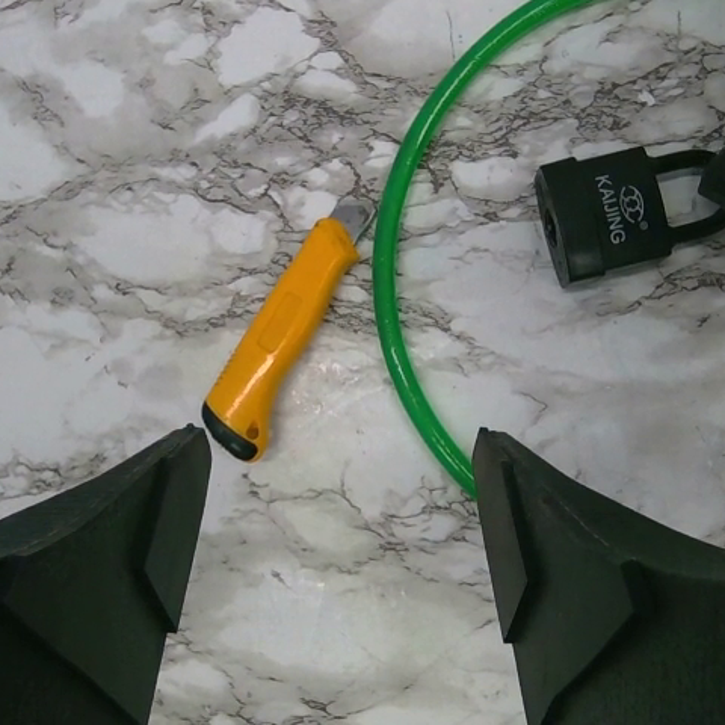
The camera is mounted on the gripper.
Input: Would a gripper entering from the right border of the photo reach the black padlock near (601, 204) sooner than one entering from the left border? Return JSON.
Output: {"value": "yes"}
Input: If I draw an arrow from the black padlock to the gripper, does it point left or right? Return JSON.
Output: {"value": "left"}
